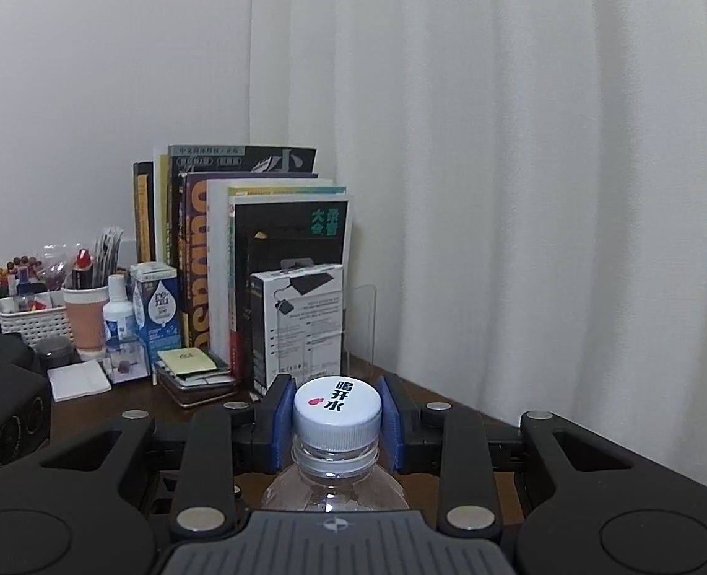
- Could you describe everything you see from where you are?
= A brown desk stands against a plain wall, with a long pale curtain on the right. Upright books and magazines, a white box, a blue-and-white carton, a small white bottle and a cup of slim items are gathered on the left. Closest to me, my dark gripper with blue pads is around the top of a clear bottle.
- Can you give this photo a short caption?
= A gripper closes around a capped bottle in front of a cluttered desk by a pale curtain.
- Find out if the white cap located at (x=337, y=413) is farther than 0.2 m from the camera
Return a boolean.
= False
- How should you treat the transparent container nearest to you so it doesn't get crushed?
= Grip it gently and keep it upright.
